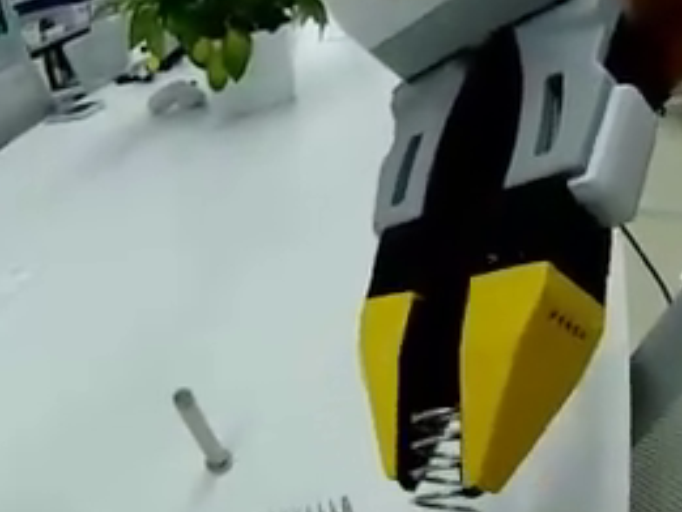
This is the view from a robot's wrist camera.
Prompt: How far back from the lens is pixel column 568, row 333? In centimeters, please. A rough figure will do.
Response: I'd estimate 10 centimeters.

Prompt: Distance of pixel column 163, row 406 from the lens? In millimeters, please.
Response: The depth is 349 millimeters.

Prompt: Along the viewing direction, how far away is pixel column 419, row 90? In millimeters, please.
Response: Close to 175 millimeters.

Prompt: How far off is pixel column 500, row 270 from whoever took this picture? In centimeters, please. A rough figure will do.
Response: It's roughly 11 centimeters from the lens.

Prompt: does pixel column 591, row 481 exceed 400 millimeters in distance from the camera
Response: no

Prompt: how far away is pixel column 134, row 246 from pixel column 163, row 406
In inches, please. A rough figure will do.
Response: roughly 9 inches

